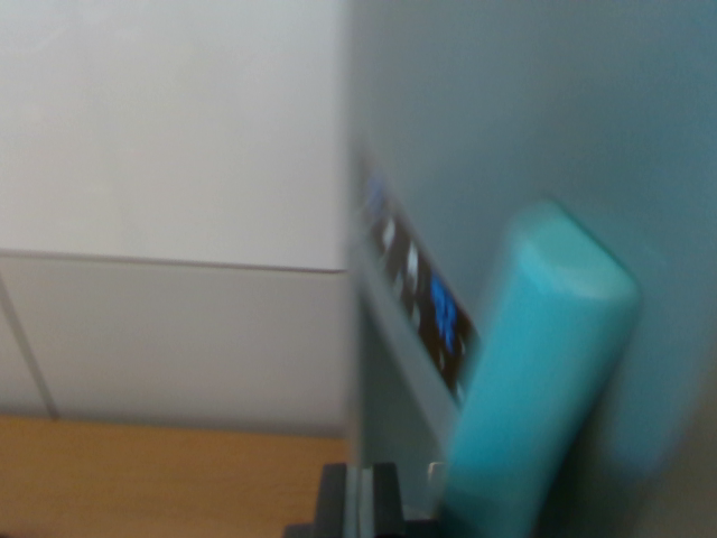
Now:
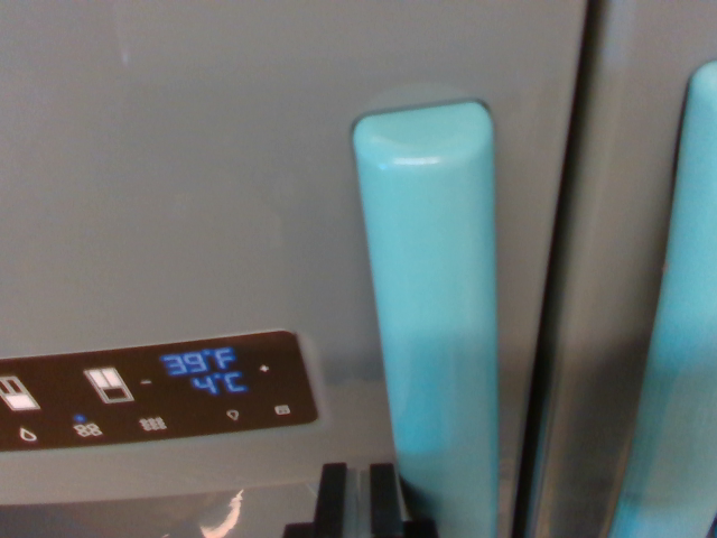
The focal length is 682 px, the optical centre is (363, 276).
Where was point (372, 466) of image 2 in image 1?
on the gripper
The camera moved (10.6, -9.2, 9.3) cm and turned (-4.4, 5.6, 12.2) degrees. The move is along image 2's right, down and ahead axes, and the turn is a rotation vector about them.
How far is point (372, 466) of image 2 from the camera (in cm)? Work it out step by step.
In image 1: it moves with the camera, so can't triangulate
Estimated depth ≈ 14.6 cm
